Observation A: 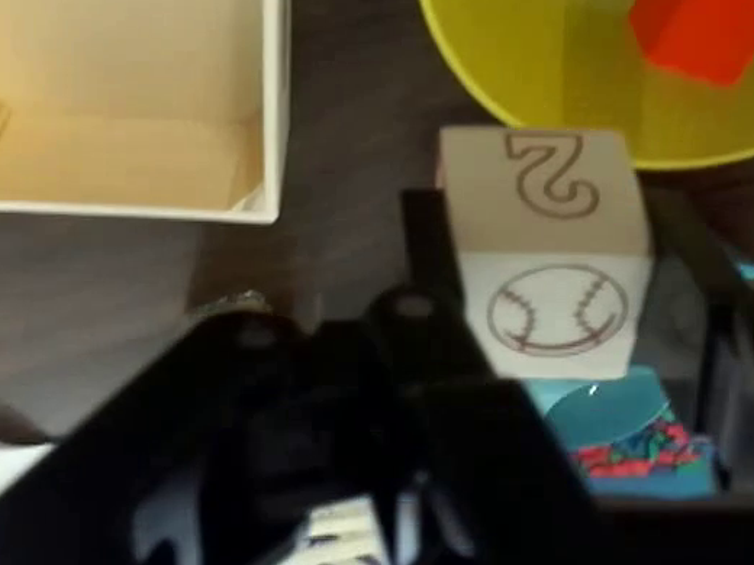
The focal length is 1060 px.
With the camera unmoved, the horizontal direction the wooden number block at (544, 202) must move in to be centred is left.
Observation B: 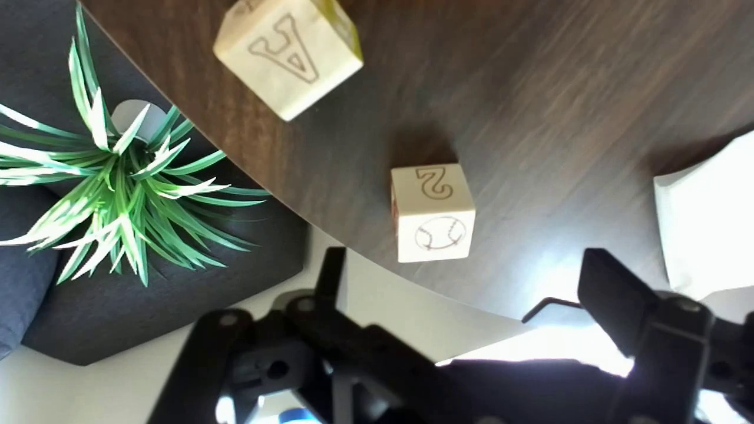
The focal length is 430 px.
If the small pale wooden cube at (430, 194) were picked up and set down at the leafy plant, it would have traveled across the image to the left.
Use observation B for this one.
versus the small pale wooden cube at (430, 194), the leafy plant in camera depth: farther
